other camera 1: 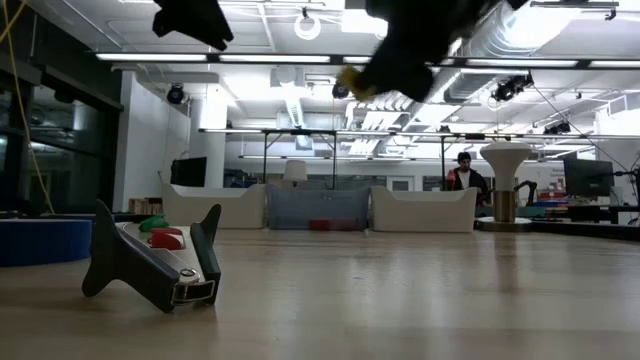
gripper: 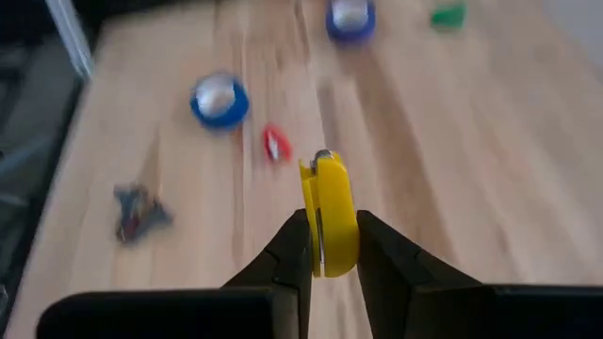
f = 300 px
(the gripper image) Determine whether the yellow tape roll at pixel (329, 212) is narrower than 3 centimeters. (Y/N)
Y

